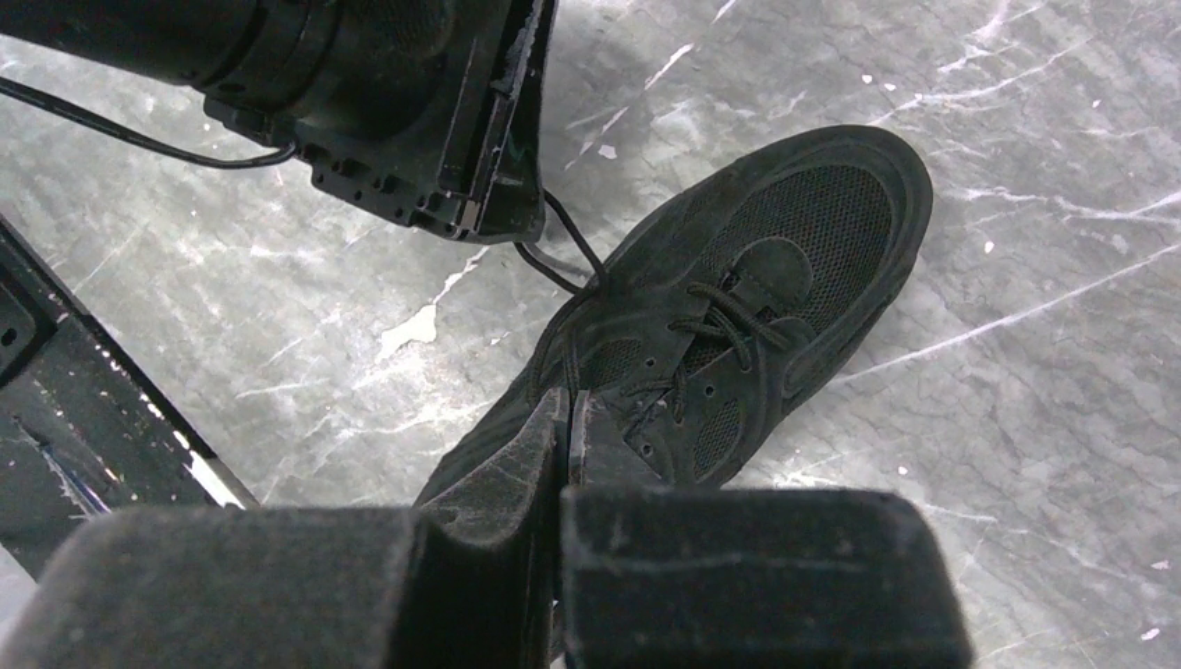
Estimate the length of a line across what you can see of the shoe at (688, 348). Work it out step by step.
Actual span ≈ 9.4 cm
Edges: (603, 263), (770, 431)
Span in the image = √((770 - 603)² + (431 - 263)²) = 237 px
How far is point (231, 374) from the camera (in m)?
0.31
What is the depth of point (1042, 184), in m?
0.27
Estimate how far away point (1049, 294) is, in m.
0.27
